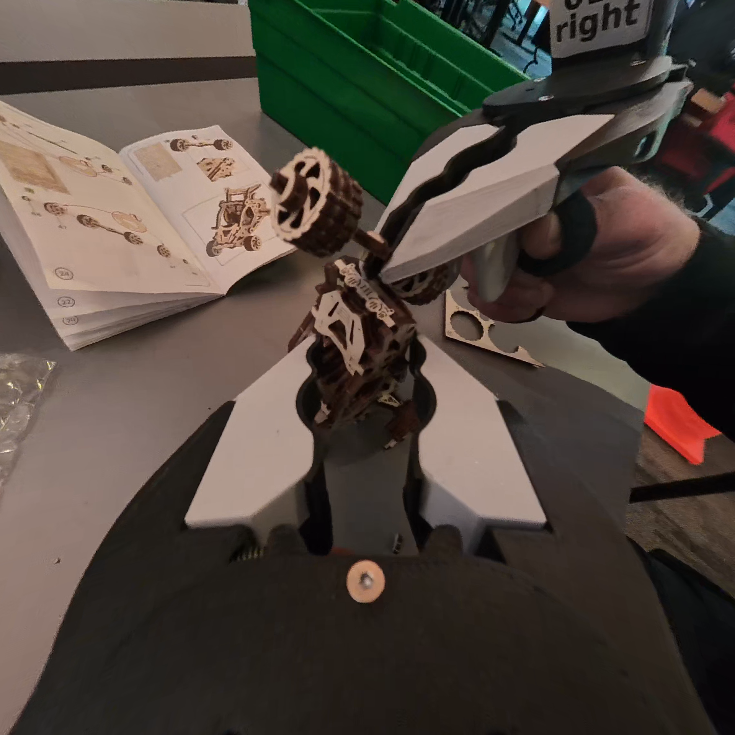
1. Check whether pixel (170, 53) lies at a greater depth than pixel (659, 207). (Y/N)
Y
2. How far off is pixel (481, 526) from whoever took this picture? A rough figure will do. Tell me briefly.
Roughly 6 cm from the viewpoint.
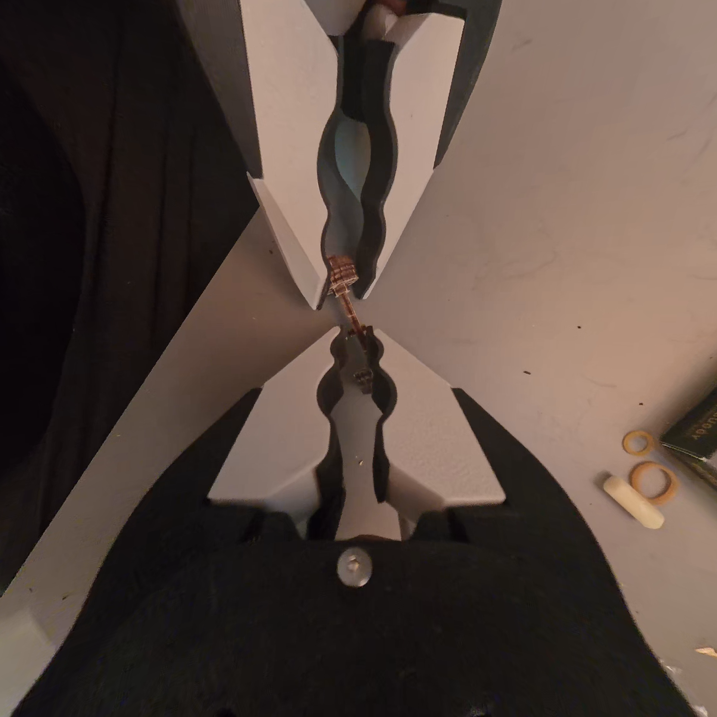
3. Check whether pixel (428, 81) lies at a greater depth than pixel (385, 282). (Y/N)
N
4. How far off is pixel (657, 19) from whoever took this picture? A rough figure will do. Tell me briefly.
Roughly 14 cm from the viewpoint.
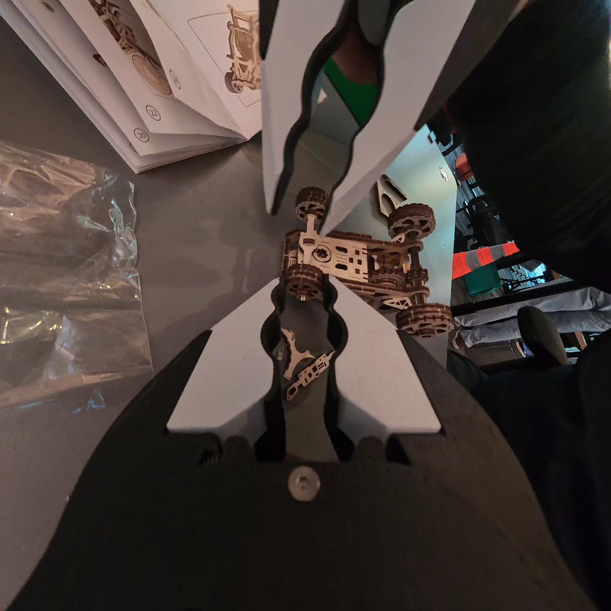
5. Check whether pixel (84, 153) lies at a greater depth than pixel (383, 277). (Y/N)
N
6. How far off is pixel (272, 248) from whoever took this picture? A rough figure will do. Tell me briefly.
Roughly 18 cm from the viewpoint.
